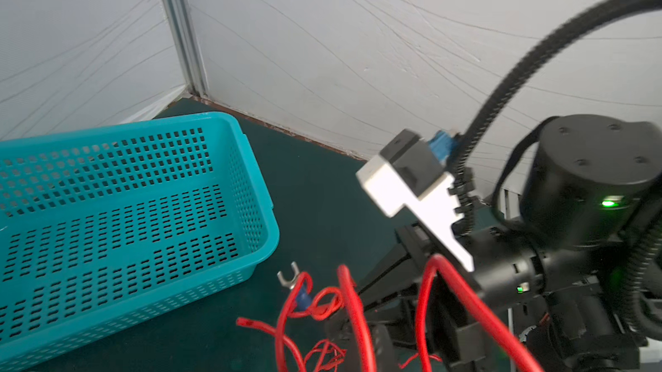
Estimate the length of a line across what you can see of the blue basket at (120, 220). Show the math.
Physical size: about 24.6 cm
Edges: (98, 129), (127, 327)
Apparent size = sqrt((127 - 98)^2 + (327 - 129)^2) = 200 px
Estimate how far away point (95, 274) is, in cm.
36.4
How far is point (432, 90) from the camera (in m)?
0.52
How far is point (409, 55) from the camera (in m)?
0.49
